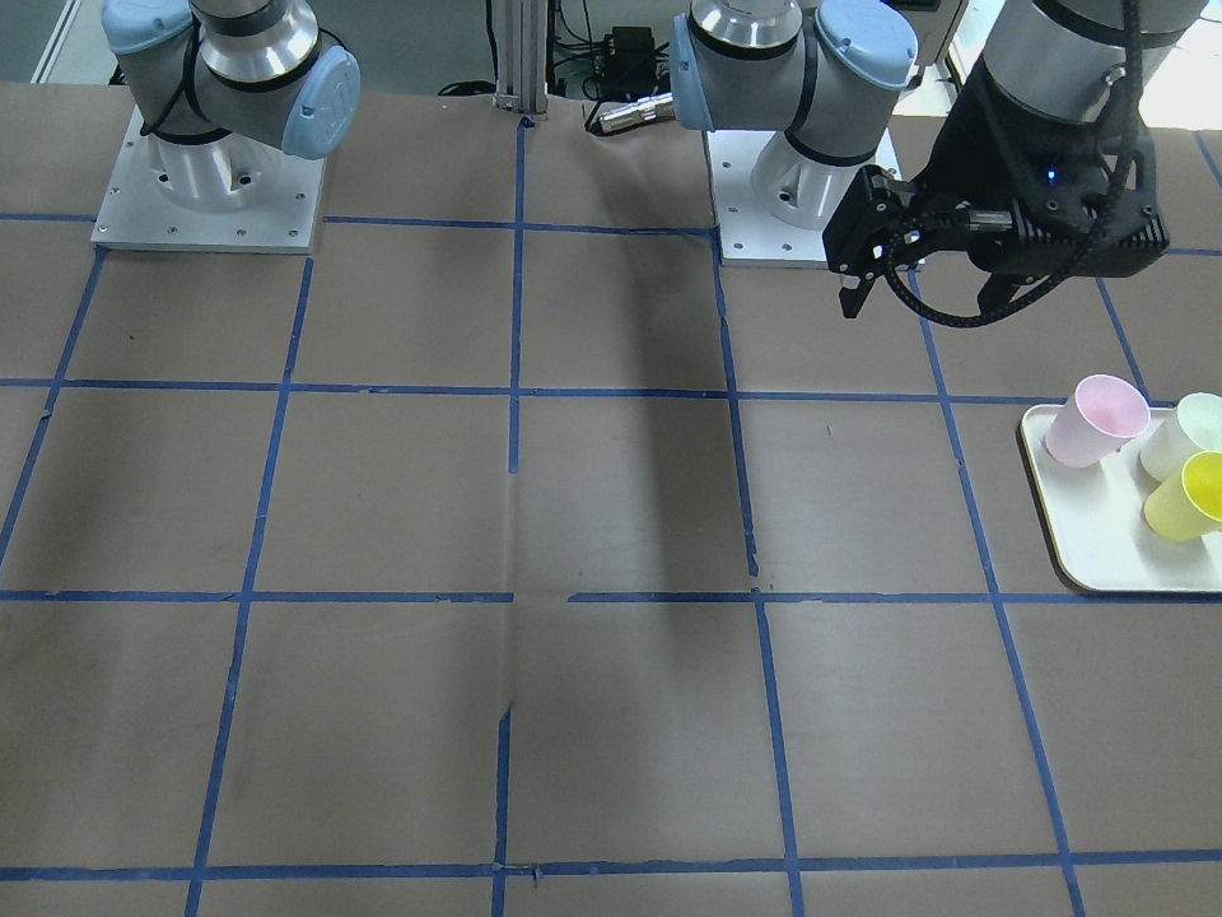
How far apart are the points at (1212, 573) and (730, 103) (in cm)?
69.0
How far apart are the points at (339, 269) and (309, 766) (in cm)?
56.5
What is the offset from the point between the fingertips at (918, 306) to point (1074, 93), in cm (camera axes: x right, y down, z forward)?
0.2, -6.2, -17.8
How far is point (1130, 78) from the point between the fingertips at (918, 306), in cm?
20.3
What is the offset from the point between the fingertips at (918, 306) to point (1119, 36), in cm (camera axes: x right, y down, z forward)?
0.7, -7.5, -20.2
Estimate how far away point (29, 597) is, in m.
0.831
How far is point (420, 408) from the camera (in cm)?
95.4
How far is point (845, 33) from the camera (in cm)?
91.8
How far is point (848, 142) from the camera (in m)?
0.998
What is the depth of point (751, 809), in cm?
76.8
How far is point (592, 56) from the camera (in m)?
2.231
